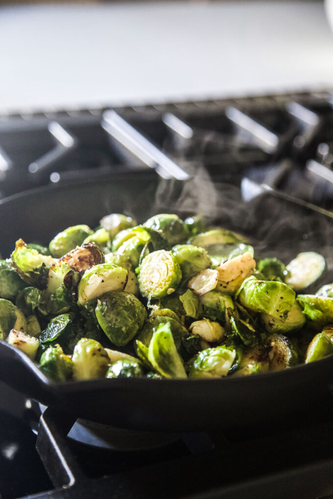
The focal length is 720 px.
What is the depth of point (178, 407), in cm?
40.5
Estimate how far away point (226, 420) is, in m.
0.422
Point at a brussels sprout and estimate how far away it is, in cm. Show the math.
Location: (266, 297)
Edges: (237, 290), (293, 303)
Size in pixels = sqrt((293 - 237)^2 + (303 - 290)^2) = 57 px
Actual size: about 3.8 cm
Depth = focal length * actual size / size in pixels = 720 * 3.8 / 57 = 48.0 cm
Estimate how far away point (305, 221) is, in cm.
63.3
